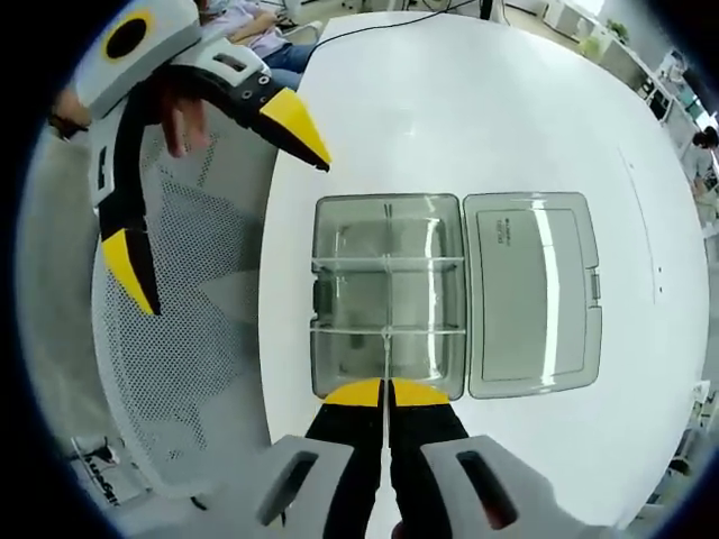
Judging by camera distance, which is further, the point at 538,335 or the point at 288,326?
the point at 288,326

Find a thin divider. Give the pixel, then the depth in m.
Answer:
(385, 357), 0.207 m

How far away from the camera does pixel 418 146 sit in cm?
23.9

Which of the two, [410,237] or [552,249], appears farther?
[410,237]

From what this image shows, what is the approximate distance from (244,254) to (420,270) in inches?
7.74

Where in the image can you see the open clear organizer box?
[389, 298]

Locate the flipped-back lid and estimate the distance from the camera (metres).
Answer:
[531,292], 0.160 metres

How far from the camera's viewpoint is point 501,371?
0.16 meters

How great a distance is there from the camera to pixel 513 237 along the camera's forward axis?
0.17m

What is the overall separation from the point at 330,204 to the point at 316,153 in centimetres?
8.7

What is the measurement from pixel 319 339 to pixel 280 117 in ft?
0.50

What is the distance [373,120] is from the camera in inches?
9.85

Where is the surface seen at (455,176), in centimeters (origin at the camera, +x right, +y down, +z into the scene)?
(8.2, -10.3, 22.9)

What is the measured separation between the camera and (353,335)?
0.698 ft

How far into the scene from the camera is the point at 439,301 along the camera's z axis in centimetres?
21.0

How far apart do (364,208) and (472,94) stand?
0.822 feet

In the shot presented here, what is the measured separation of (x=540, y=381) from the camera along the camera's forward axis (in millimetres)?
143

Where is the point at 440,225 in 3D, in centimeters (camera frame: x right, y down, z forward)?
(6.0, -4.6, 22.0)

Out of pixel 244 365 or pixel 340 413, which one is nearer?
pixel 340 413

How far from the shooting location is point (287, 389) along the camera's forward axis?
211mm
